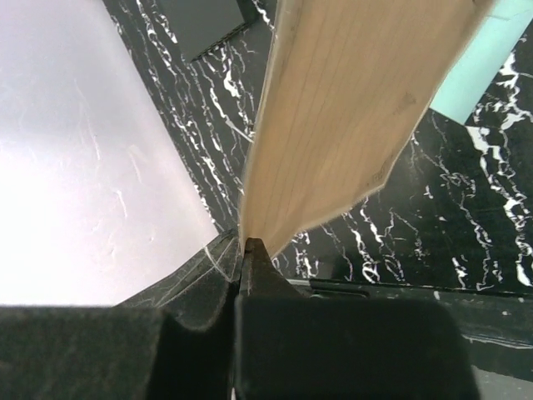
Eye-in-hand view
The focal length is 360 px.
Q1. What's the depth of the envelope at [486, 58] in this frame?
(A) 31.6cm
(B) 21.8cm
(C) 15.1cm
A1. (A) 31.6cm

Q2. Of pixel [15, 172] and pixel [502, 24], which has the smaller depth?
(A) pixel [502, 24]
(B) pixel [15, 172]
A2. (A) pixel [502, 24]

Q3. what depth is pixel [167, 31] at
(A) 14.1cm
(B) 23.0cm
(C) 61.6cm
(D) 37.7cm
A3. (C) 61.6cm

